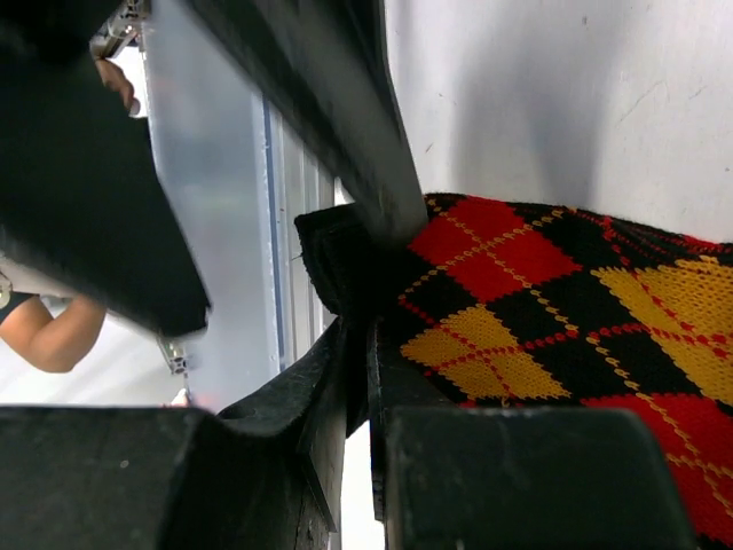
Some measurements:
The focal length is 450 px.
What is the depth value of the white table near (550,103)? 5.1 inches
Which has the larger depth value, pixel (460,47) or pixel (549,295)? pixel (460,47)
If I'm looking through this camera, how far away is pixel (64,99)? 4.0 inches
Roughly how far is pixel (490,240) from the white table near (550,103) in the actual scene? 1.7 inches
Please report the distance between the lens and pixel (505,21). 5.5 inches
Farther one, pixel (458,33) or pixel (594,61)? pixel (458,33)
